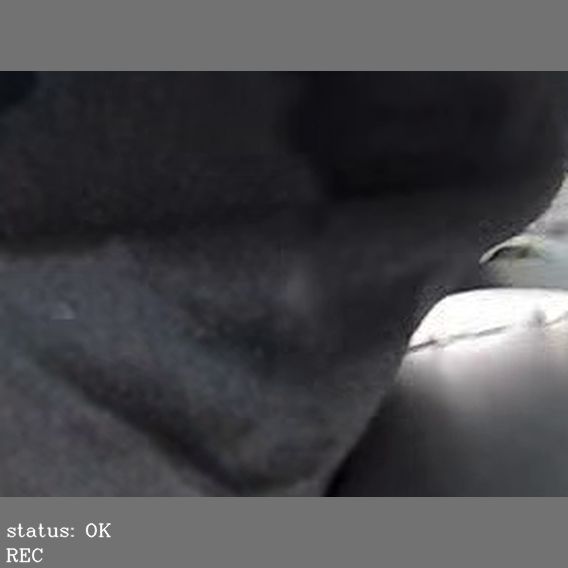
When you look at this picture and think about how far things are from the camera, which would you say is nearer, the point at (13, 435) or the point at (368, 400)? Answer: The point at (13, 435) sits closer.
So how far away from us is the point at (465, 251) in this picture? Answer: 0.089 m or so.
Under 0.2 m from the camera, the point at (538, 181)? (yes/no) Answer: yes
